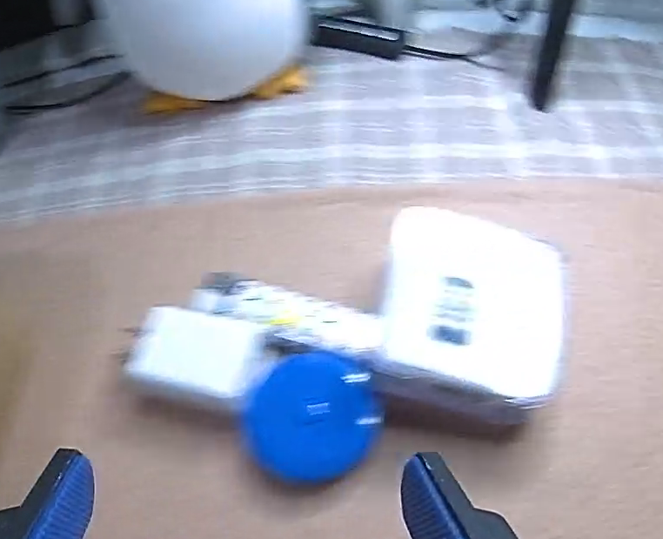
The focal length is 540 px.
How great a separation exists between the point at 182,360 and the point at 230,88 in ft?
0.589

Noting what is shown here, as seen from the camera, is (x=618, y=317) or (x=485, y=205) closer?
(x=618, y=317)

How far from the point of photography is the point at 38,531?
0.242 ft

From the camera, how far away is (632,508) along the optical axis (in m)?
0.167

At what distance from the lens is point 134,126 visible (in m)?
0.329

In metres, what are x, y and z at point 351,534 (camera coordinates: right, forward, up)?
(0.010, 0.177, -0.095)

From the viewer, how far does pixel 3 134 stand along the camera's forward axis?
0.352m

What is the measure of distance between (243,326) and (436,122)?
16.5 cm

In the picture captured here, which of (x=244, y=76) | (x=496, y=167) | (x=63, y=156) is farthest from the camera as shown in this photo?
(x=63, y=156)

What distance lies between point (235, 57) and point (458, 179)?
5.48 inches

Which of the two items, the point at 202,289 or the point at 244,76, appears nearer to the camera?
the point at 202,289

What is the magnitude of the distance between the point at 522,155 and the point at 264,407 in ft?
0.611

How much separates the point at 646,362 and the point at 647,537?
7.2 cm

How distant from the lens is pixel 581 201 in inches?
9.73

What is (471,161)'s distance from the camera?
0.894ft

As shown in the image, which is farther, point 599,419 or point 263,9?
point 263,9

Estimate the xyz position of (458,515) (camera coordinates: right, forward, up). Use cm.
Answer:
(2.4, 8.7, -4.3)

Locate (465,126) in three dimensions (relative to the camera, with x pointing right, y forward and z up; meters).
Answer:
(0.076, 0.287, 0.080)

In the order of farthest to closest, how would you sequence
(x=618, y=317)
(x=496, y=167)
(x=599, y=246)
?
1. (x=496, y=167)
2. (x=599, y=246)
3. (x=618, y=317)

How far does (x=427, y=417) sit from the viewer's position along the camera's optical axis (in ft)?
0.653

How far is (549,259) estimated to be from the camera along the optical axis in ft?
0.665

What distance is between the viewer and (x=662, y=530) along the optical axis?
0.160m

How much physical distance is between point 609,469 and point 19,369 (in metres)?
0.269
